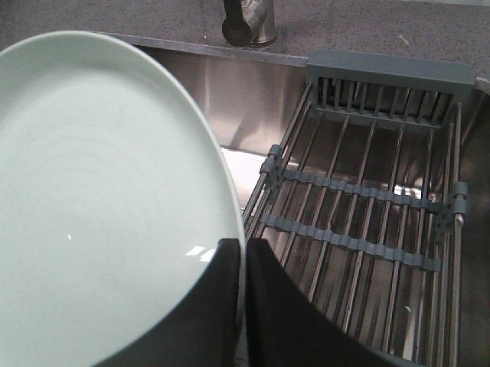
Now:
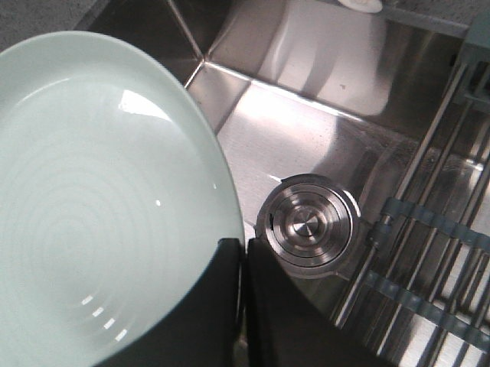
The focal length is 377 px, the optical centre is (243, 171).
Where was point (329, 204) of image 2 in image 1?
hidden
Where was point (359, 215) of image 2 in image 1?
hidden
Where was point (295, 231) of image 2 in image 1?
hidden
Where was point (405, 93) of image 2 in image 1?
[283, 119]
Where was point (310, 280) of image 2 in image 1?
hidden
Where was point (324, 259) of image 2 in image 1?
hidden
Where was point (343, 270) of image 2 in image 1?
hidden
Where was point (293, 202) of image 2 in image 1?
hidden
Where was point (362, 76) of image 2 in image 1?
[252, 112]
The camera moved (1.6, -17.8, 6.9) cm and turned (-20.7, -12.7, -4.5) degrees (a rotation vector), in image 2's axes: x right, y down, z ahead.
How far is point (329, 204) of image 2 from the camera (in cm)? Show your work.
In image 1: hidden, so can't triangulate
Depth ≈ 48.6 cm
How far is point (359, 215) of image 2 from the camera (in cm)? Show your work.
In image 1: hidden, so can't triangulate
Depth ≈ 47.0 cm
